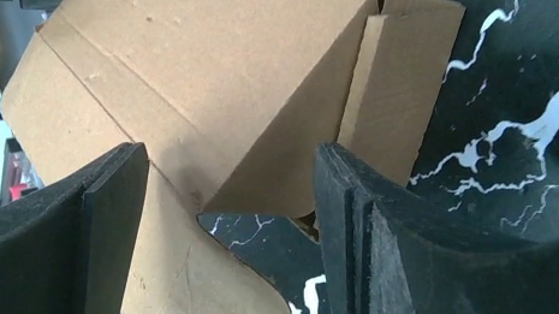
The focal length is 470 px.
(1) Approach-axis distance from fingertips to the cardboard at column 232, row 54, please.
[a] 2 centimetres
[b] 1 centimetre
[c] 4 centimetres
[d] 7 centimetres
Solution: c
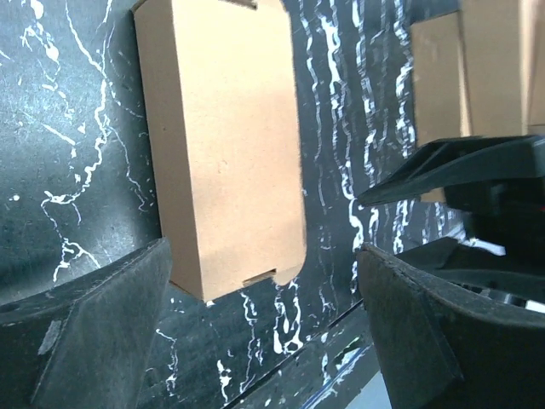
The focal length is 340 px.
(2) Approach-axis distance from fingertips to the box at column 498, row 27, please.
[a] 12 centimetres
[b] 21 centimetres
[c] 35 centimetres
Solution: c
